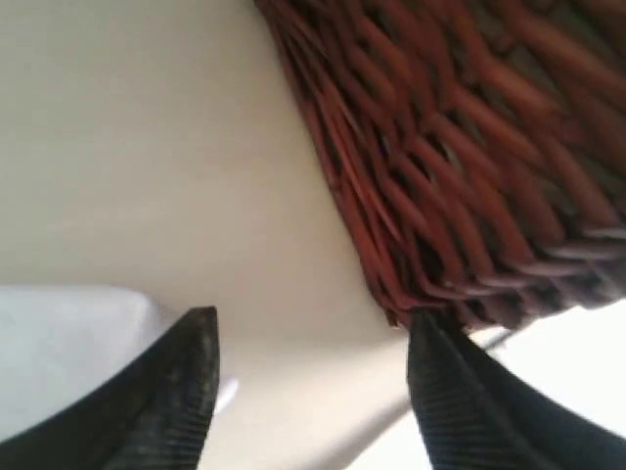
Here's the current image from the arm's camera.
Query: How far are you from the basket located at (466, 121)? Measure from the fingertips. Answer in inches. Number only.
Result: 2.6
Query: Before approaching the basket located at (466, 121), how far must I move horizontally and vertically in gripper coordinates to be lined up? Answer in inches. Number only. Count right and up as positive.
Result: (1.5, 2.0)
